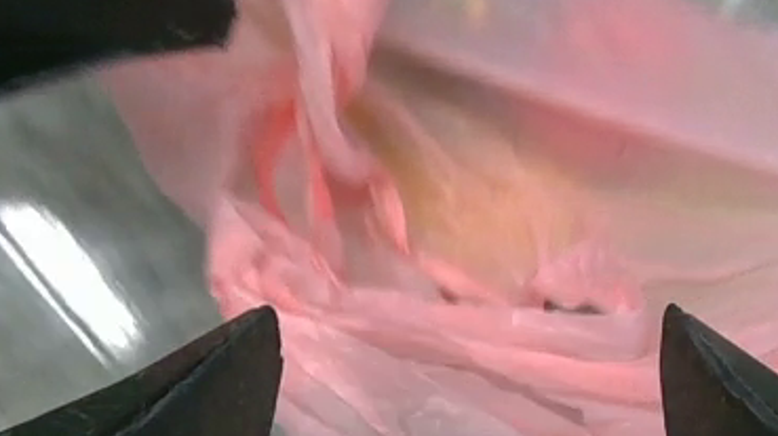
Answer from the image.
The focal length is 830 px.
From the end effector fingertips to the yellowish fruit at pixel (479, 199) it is 8.8 in.
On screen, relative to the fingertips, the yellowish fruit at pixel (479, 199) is higher.
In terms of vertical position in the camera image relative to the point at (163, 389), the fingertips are further up.
